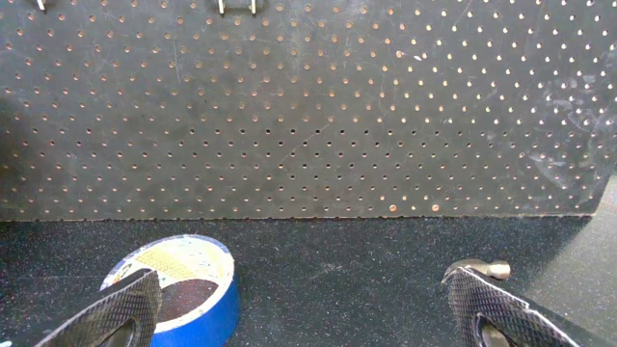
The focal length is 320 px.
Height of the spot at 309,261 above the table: 0.0 centimetres
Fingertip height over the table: 15.3 centimetres
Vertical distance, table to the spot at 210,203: 2.2 centimetres
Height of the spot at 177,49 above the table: 18.0 centimetres
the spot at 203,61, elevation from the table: 16.9 centimetres
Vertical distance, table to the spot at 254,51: 17.9 centimetres
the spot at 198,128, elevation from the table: 10.5 centimetres
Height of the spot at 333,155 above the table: 7.7 centimetres
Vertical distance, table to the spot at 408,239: 0.0 centimetres
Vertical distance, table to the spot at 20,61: 16.7 centimetres
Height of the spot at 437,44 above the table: 18.8 centimetres
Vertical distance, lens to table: 23.0 centimetres
